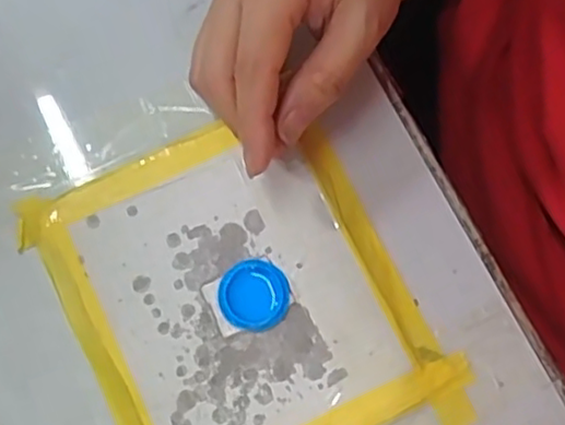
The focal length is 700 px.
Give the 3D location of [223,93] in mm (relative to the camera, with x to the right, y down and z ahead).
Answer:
(-24, -48, 283)

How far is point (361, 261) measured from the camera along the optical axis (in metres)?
0.305

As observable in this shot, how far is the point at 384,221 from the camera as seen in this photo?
0.312m

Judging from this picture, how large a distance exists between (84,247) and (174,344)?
0.058 m

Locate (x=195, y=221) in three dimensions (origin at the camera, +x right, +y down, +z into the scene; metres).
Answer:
(-0.038, 0.004, 0.309)

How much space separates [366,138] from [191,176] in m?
0.081

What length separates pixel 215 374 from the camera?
0.294 metres

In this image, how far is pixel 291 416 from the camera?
28.9 centimetres

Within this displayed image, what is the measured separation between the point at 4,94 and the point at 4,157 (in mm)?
30

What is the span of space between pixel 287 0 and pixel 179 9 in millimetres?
88

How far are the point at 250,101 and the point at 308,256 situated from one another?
0.074 metres

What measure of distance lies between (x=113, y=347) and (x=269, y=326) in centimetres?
6.7

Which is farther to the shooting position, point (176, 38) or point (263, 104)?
point (176, 38)

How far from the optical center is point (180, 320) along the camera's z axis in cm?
29.9

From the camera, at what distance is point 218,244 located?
308mm

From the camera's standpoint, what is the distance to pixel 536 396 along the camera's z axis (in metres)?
0.286

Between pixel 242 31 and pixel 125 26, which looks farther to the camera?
pixel 125 26

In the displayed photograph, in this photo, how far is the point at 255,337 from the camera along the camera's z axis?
297 mm

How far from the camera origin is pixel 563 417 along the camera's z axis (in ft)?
0.936

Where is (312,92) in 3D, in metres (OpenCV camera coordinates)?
(0.012, -0.047, 0.278)
